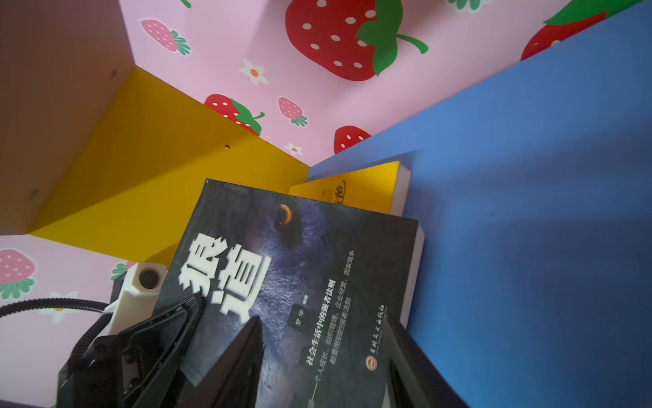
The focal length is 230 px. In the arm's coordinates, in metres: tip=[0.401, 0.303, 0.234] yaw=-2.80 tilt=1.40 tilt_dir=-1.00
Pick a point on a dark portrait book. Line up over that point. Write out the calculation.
Dark portrait book: pixel (306, 264)
Spot straight below the gripper: (428, 360)
Offset right in the image ≈ -0.036 m
Offset up in the image ≈ 0.052 m
Image right, in the arm's axes = (cos(yaw), sin(yaw)) = (cos(-2.80), sin(-2.80)) = (-0.942, -0.335)
Image up, in the arm's axes = (-sin(yaw), cos(yaw)) = (0.335, -0.942)
Move = offset right × image right + offset up × image up = -0.036 × (-0.942, -0.335) + 0.052 × (0.335, -0.942) = (0.051, -0.037) m
Target = tip + move = (0.401, 0.303) + (0.051, -0.037) = (0.452, 0.266) m
Distance to move = √(0.051² + (-0.037)²) = 0.063 m
Lined up already (within 0.02 m)? 0.063 ≥ 0.02, so no
